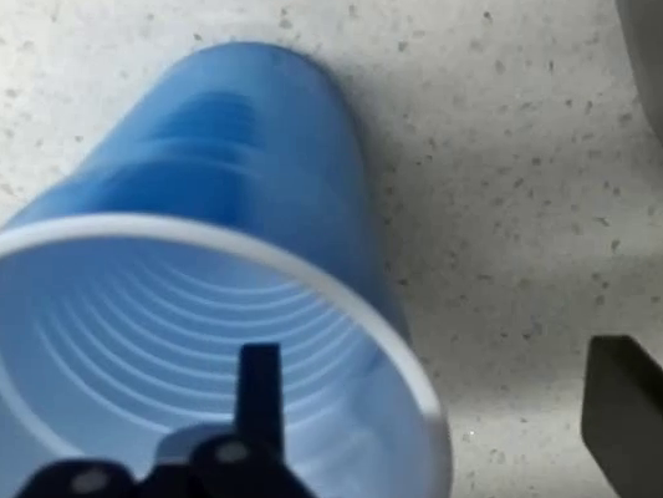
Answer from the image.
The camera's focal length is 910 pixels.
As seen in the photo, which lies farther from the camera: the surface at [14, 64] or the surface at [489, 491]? The surface at [489, 491].
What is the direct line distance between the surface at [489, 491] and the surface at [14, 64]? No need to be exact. About 20 centimeters.
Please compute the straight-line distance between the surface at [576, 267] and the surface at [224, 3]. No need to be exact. About 12 centimeters.
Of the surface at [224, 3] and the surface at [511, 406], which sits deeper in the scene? The surface at [511, 406].
